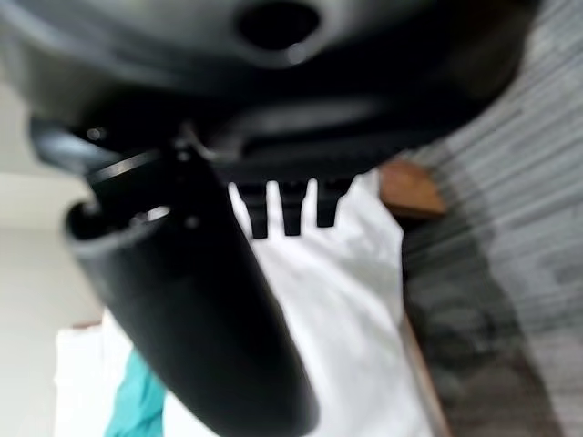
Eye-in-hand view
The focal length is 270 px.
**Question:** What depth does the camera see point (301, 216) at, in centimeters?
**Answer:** around 17.6 centimeters

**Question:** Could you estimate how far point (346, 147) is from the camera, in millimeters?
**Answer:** around 62 millimeters

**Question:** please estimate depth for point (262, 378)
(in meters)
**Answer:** around 0.070 meters

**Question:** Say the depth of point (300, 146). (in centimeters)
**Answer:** around 6.0 centimeters

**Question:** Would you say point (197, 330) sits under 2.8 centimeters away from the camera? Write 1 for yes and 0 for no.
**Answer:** 0

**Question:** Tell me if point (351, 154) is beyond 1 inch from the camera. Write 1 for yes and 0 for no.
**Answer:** 1

